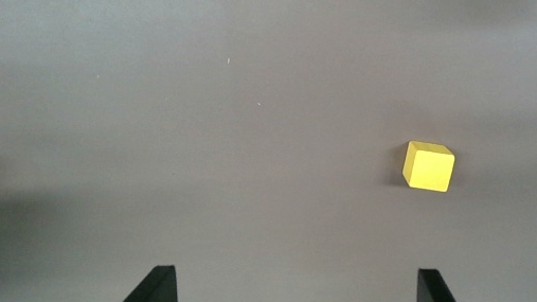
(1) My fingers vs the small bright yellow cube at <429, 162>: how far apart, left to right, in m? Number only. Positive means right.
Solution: +0.137
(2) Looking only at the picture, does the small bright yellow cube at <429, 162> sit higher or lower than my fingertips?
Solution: higher
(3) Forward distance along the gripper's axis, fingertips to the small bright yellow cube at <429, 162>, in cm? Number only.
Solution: 33.2
